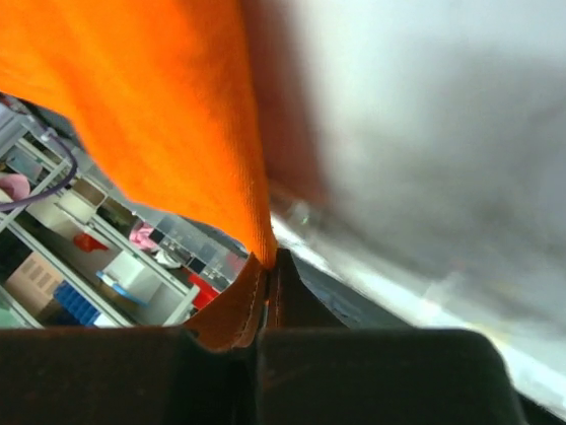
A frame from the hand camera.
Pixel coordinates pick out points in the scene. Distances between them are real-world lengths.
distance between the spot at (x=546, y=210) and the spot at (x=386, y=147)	1.1in
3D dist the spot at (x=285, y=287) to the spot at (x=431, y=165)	2.0in
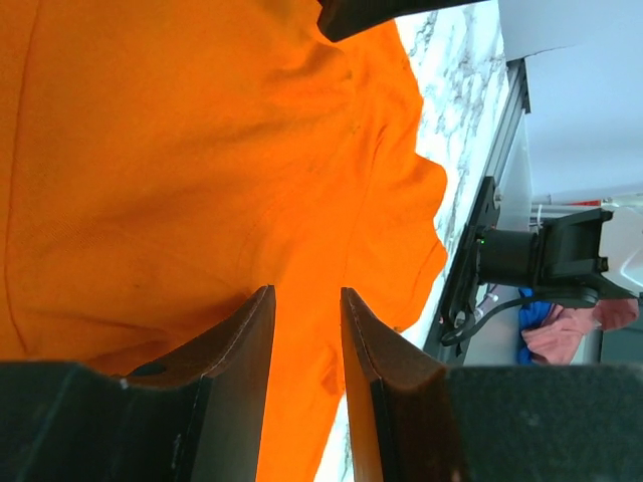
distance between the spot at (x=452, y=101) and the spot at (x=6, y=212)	14.3in
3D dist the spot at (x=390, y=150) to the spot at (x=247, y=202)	5.2in
